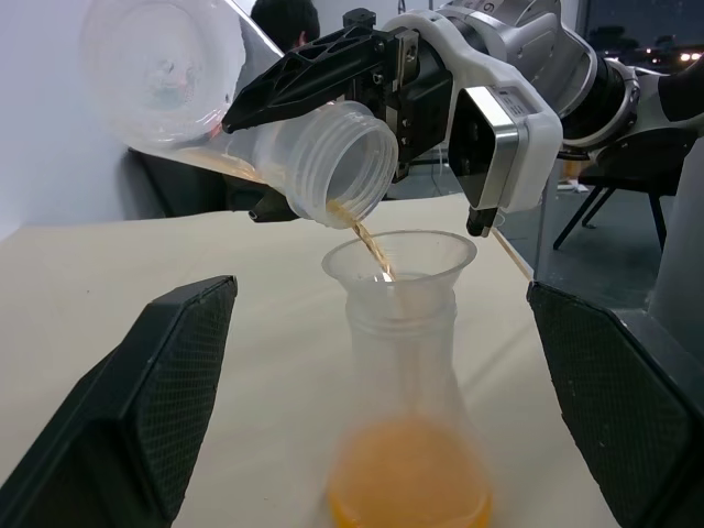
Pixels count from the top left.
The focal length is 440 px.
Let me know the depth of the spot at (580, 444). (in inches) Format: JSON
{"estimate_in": 3.1}
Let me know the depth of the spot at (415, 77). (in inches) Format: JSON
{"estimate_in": 6.8}
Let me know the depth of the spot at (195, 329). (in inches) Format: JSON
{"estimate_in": 3.0}
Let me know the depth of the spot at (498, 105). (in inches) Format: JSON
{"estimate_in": 5.8}
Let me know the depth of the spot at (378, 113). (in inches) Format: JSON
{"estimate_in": 7.3}
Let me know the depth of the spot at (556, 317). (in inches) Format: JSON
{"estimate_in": 3.6}
